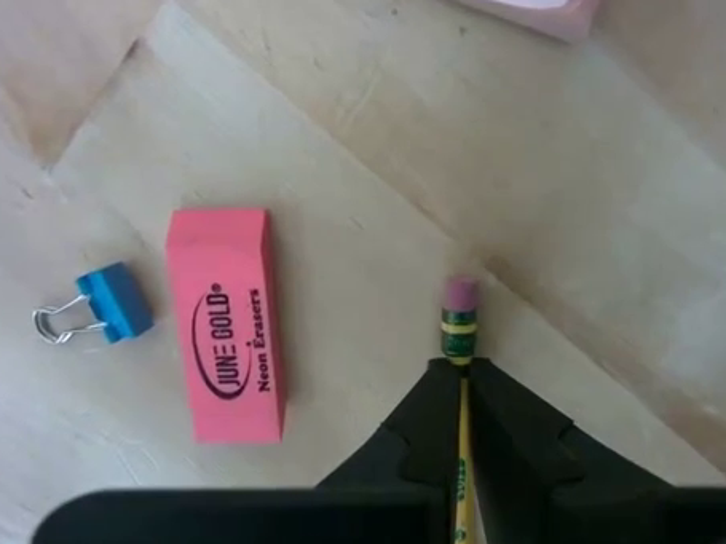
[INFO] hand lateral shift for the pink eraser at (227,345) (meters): left by 0.048
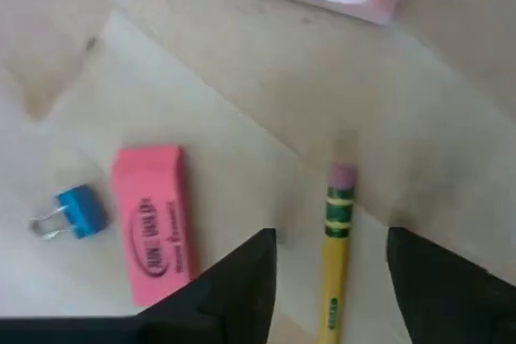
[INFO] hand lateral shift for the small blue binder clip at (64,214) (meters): left by 0.084
